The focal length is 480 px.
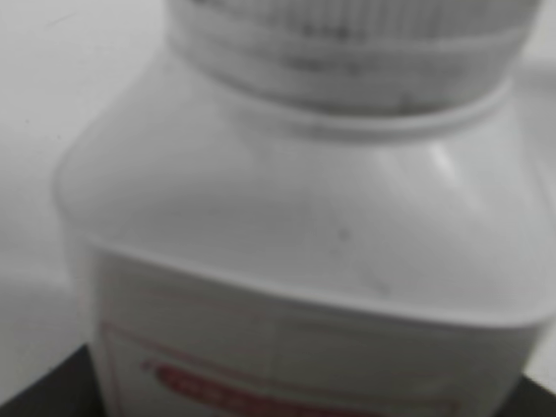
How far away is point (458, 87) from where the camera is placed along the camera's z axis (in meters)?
0.25

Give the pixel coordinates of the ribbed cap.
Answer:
(354, 13)

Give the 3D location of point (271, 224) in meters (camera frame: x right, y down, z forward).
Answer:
(-0.002, 0.005, 0.157)

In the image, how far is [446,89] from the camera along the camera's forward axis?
245mm

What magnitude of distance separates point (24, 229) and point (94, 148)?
44 mm

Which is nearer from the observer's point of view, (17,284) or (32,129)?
(17,284)

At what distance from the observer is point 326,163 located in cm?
15.8

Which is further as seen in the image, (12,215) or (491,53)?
(491,53)

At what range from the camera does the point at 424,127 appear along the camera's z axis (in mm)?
211

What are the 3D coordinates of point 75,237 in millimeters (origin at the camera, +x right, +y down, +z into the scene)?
(-61, 9, 146)

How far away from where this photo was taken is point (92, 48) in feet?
0.79

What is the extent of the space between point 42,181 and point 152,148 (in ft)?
0.13

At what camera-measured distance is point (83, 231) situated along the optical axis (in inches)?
5.83

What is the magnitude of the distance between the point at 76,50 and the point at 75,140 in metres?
0.08

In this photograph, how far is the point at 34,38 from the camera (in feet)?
0.80

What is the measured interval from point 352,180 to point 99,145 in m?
0.10

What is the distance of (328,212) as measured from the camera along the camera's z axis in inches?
6.53

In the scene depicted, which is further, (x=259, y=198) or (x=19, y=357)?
(x=259, y=198)
